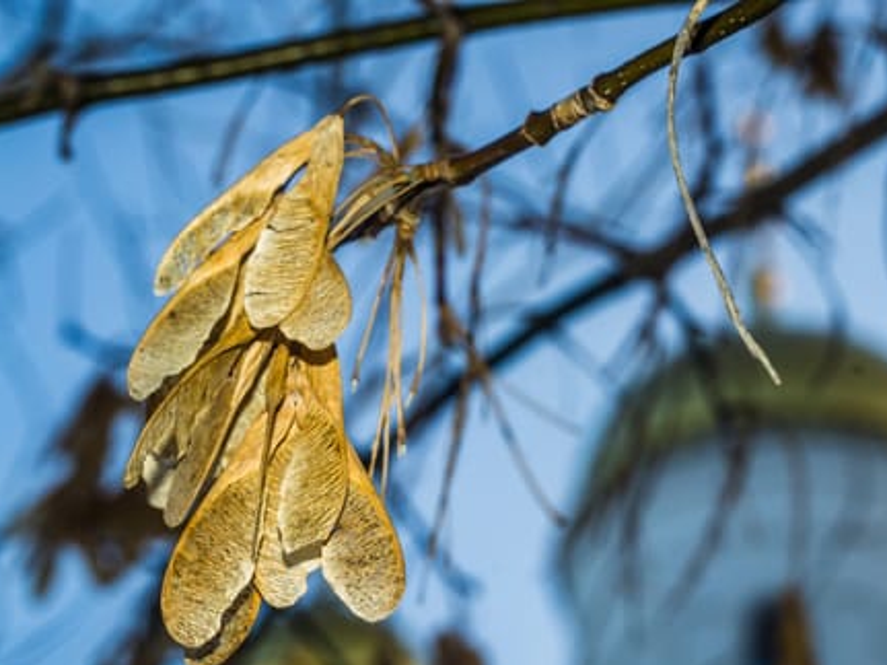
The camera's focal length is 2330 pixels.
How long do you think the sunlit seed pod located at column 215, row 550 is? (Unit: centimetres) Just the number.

3.5

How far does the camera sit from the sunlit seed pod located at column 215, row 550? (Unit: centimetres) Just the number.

34.2

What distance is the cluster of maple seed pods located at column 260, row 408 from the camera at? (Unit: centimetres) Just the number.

35.3

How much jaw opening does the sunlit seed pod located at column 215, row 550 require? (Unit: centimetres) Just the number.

1.2

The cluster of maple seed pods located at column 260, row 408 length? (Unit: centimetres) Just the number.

7.6

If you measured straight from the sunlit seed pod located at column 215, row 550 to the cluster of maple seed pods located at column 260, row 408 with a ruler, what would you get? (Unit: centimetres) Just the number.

2.4

